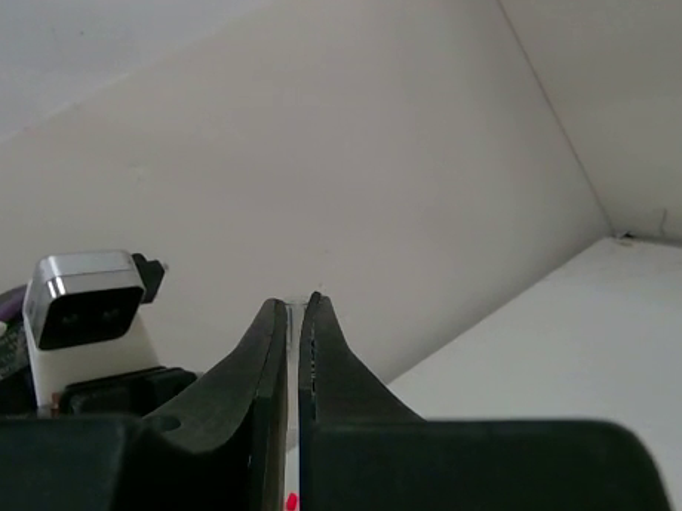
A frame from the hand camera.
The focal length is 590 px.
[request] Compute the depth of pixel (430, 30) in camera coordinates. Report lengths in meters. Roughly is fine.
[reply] 0.85 m
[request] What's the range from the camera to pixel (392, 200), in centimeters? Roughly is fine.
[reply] 86 cm
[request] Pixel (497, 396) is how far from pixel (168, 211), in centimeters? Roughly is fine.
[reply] 48 cm
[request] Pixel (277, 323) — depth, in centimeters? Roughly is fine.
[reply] 12 cm
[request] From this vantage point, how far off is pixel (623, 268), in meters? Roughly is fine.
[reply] 0.82 m
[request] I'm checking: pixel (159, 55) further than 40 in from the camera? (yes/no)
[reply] no
